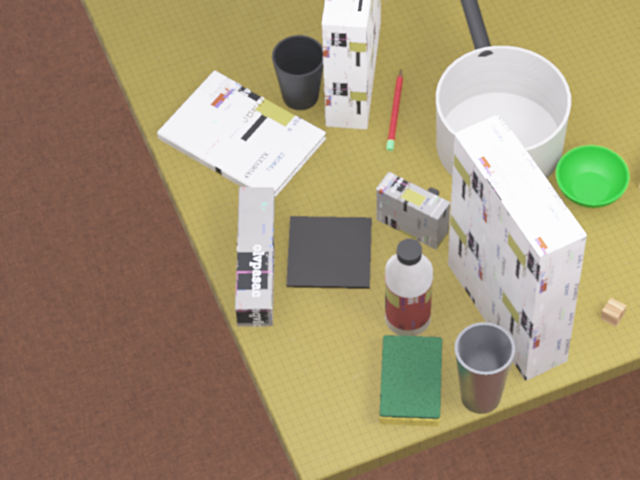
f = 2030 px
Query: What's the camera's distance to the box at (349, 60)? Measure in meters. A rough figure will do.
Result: 2.6m, roughly.
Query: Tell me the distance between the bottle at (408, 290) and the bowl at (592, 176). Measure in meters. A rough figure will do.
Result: approx 0.4m
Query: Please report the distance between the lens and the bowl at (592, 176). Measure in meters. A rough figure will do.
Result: Maybe 2.6m.
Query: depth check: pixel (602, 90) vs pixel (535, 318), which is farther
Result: Farther: pixel (602, 90)
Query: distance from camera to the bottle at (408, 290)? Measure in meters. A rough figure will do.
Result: I'd say 2.4m.
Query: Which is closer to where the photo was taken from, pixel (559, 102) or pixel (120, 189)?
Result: Closer: pixel (559, 102)
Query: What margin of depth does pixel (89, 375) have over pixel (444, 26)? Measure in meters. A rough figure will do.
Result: Close to 0.5m.
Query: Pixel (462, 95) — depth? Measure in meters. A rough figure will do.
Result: Approximately 2.7m.
